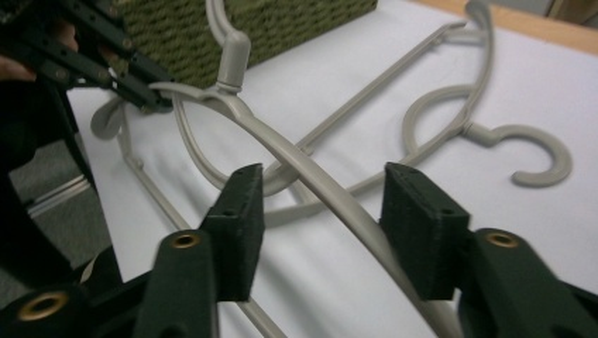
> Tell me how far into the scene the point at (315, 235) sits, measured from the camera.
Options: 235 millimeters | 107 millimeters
235 millimeters
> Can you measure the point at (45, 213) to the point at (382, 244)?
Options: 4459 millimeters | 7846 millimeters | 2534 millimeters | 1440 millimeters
1440 millimeters
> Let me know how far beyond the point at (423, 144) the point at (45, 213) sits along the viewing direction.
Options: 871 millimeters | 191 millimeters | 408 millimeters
871 millimeters
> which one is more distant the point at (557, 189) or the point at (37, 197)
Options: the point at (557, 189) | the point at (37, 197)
the point at (37, 197)
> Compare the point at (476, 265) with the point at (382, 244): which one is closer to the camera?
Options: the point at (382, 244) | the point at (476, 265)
the point at (476, 265)
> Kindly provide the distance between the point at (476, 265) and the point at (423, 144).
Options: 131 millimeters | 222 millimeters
222 millimeters
